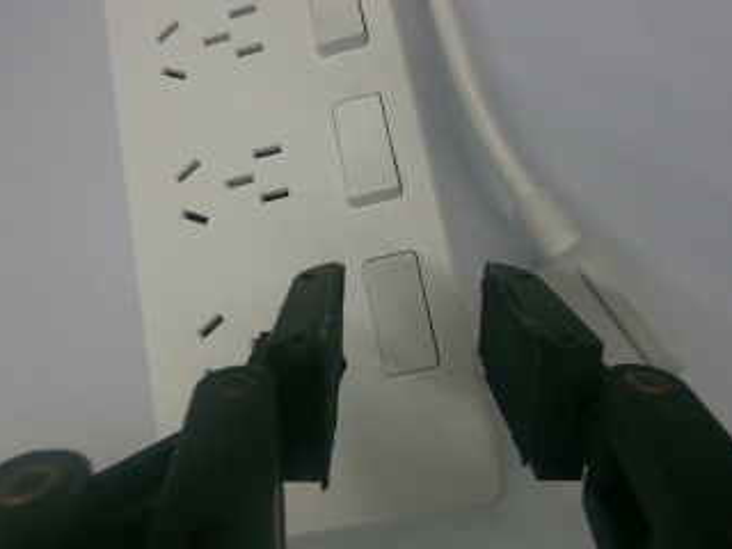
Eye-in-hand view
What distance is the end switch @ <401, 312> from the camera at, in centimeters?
12.4

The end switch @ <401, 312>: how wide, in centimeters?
1.4

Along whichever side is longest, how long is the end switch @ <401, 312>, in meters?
0.030

